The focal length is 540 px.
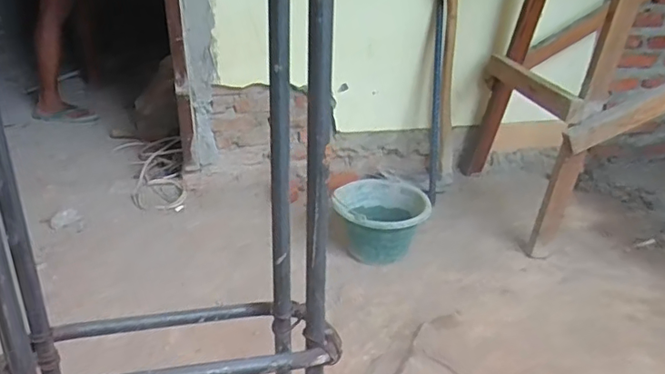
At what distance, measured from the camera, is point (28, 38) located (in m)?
2.42

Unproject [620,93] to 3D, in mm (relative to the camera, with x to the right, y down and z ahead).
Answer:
(983, -321, 1843)

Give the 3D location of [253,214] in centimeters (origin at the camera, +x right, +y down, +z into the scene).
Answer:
(-22.4, 7.9, 153.9)

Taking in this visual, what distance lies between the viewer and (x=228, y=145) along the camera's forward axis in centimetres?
173.1

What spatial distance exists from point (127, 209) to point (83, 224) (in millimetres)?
133

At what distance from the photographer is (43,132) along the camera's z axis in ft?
7.52

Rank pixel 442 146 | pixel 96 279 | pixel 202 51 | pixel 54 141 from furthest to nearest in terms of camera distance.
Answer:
pixel 54 141, pixel 442 146, pixel 202 51, pixel 96 279

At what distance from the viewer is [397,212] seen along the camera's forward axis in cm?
148.7

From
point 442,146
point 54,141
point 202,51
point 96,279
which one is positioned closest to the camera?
point 96,279

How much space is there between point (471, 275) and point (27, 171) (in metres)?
1.60

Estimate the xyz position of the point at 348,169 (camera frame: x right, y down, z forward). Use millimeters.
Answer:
(55, -61, 1855)

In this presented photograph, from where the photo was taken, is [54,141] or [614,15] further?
[54,141]

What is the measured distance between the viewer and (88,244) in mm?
1521

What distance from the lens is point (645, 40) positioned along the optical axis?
5.786 ft

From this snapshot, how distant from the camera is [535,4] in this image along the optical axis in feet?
5.24

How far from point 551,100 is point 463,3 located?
0.57 m

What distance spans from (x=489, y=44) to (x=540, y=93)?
1.129ft

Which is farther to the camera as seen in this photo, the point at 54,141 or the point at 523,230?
the point at 54,141

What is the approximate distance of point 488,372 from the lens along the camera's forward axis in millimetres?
1085

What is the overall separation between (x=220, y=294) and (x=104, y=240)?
0.45m

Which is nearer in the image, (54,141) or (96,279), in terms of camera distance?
(96,279)

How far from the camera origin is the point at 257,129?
177.0 centimetres

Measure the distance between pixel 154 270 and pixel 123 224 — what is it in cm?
26.9
